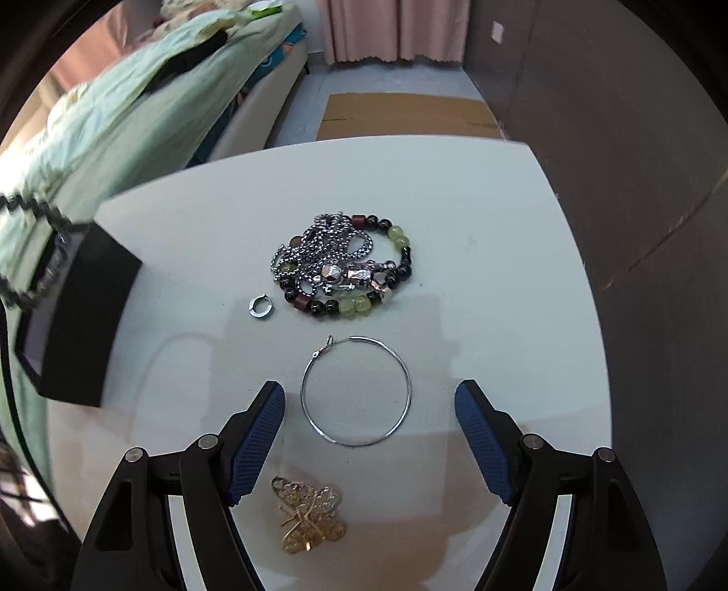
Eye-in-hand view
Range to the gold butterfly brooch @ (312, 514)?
4.0 in or so.
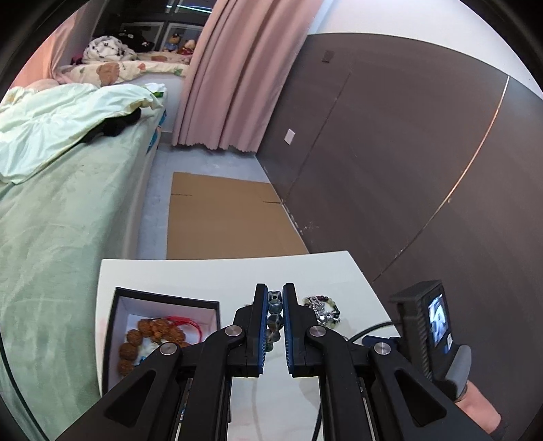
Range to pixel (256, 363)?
2.4 in or so.
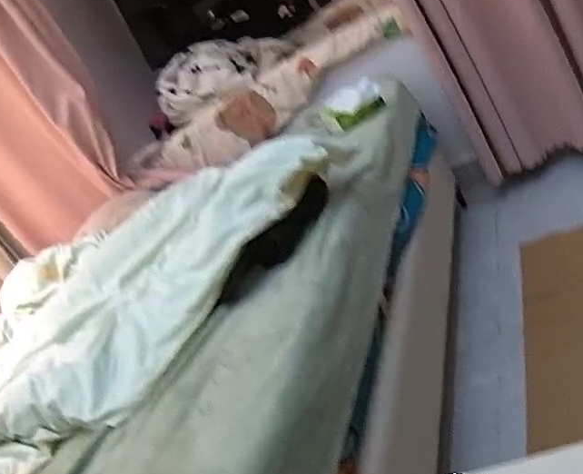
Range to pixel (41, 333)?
49.0 in or so.
